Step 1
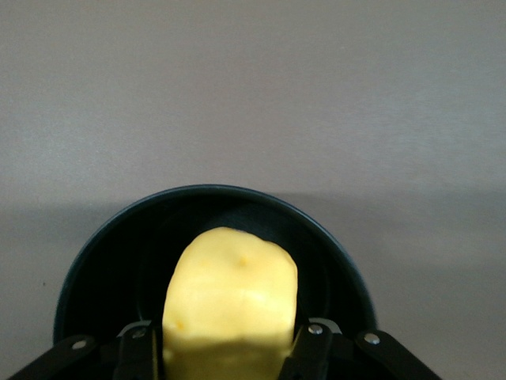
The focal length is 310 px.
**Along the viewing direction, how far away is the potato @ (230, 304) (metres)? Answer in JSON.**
{"answer_m": 0.117}

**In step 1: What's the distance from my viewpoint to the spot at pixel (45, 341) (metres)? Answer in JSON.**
{"answer_m": 0.249}

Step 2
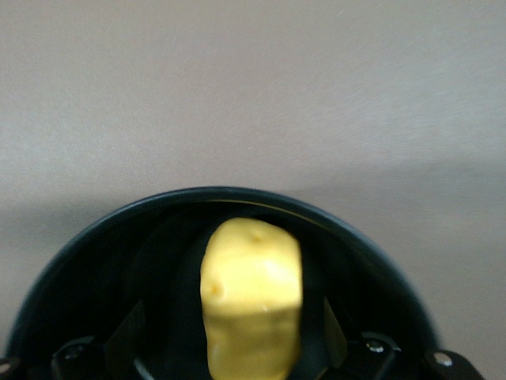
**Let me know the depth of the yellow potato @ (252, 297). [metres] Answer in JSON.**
{"answer_m": 0.144}

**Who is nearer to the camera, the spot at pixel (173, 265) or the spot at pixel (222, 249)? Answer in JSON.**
{"answer": "spot at pixel (222, 249)"}

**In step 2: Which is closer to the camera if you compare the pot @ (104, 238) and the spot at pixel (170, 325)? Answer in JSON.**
{"answer": "pot @ (104, 238)"}

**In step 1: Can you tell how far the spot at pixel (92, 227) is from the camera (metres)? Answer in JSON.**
{"answer_m": 0.244}

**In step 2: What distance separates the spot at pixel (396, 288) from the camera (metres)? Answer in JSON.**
{"answer_m": 0.169}

